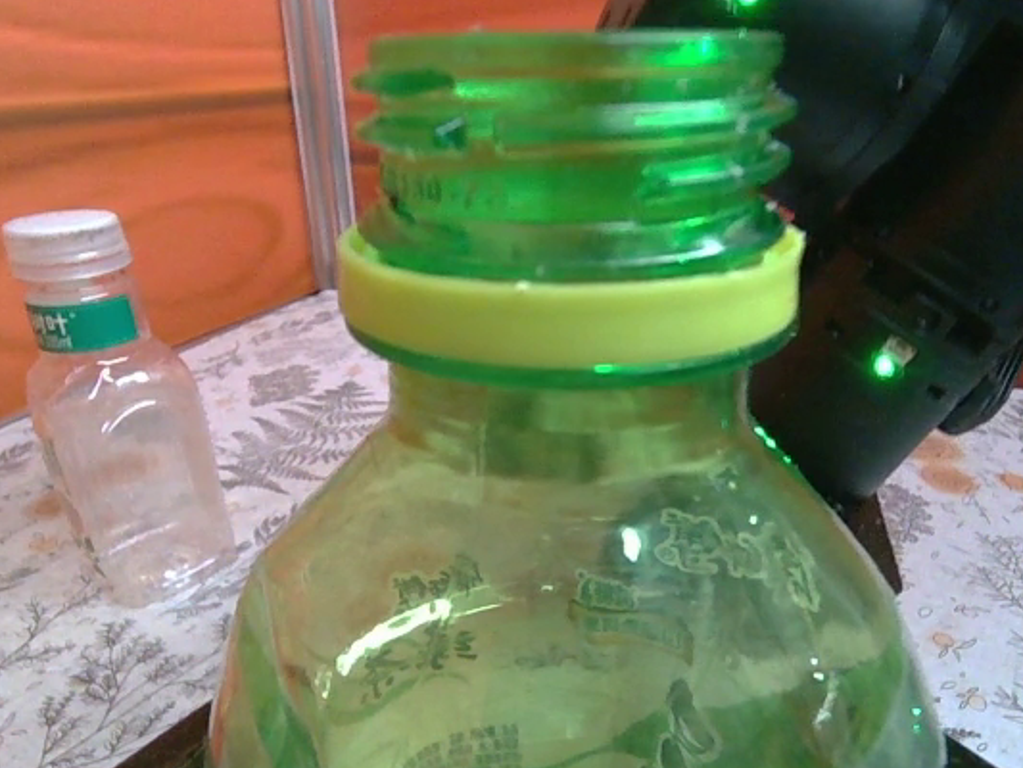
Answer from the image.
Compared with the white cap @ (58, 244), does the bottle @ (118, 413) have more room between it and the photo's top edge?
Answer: yes
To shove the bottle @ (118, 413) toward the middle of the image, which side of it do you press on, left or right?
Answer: left
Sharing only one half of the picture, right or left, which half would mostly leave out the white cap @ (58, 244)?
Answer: right
